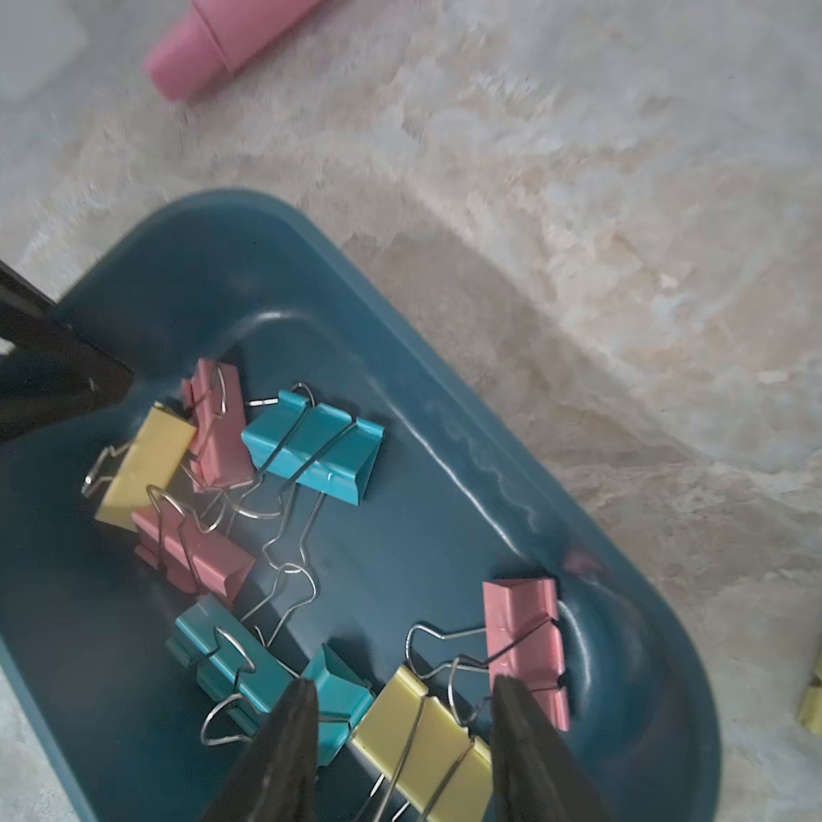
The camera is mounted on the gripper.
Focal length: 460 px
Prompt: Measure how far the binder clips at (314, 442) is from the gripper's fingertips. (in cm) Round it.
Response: 11 cm

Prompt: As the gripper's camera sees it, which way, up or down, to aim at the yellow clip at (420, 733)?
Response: down

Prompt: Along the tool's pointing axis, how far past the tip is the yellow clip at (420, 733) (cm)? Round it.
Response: 5 cm

